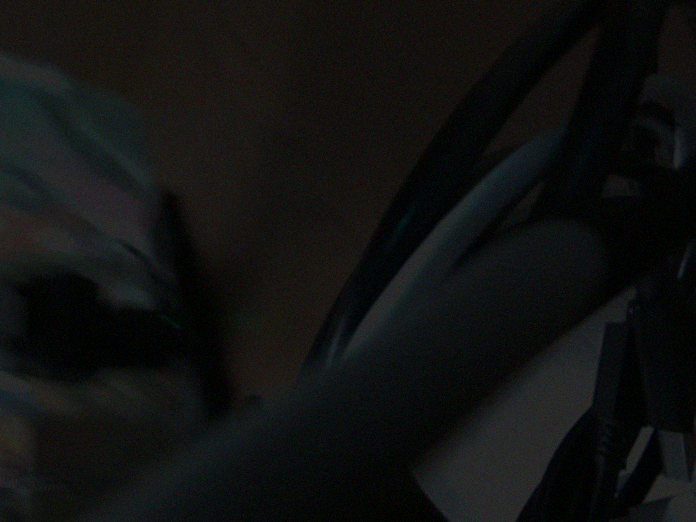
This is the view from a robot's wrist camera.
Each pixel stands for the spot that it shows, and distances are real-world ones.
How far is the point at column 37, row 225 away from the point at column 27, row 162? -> The real-world distance between the point at column 37, row 225 and the point at column 27, row 162 is approximately 149 millimetres.
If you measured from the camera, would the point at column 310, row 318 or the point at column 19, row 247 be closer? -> Looking at the point at column 310, row 318 and the point at column 19, row 247, what sits nearer the lens is the point at column 310, row 318.
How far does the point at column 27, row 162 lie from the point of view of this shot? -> The estimated depth of the point at column 27, row 162 from the camera is 886 millimetres.
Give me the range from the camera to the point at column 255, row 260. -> The camera is separated from the point at column 255, row 260 by 424 millimetres.
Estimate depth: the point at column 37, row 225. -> The photo places the point at column 37, row 225 at a depth of 977 millimetres.
